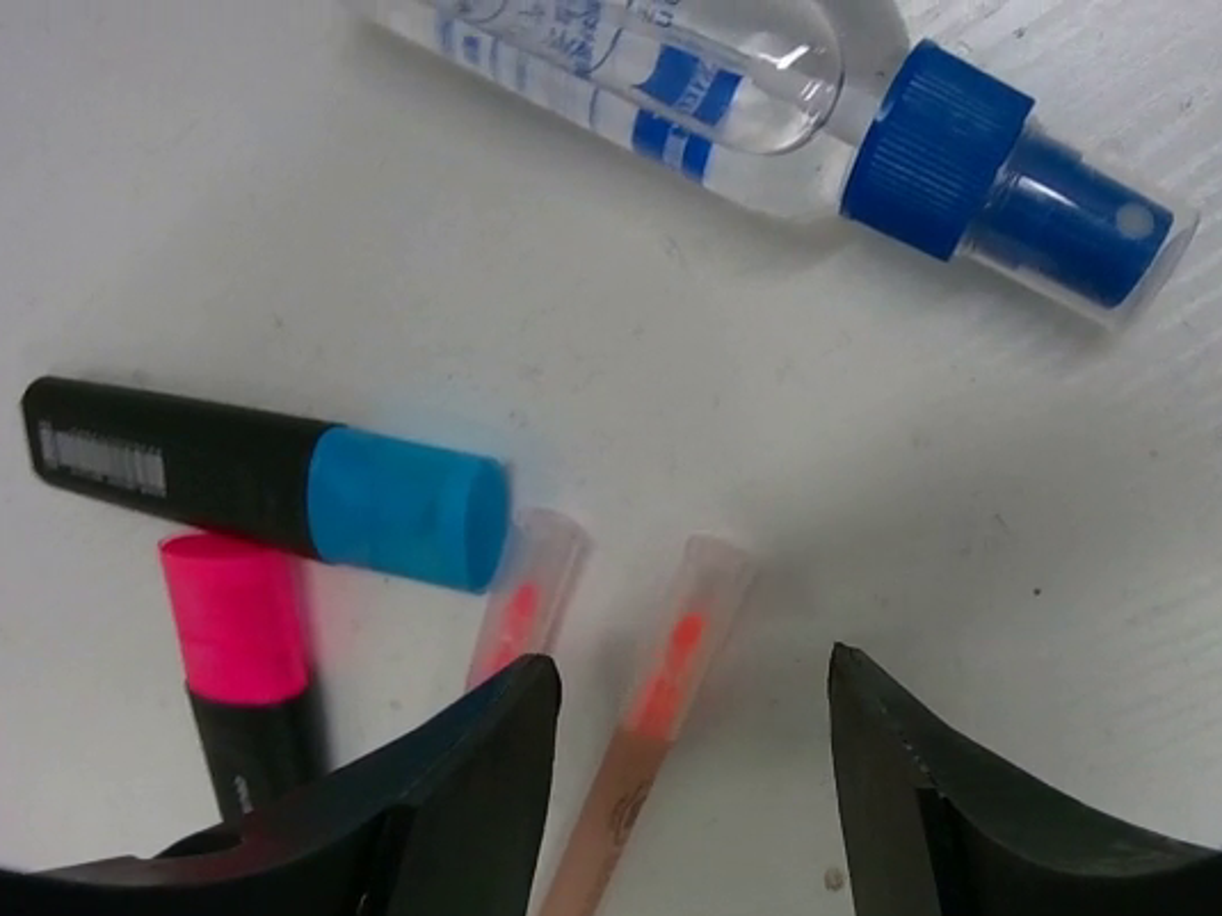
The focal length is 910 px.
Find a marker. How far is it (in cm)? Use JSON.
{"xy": [332, 492], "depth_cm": 15.9}
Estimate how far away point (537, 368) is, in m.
0.16
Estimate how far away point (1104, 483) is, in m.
0.14
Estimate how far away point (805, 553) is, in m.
0.15
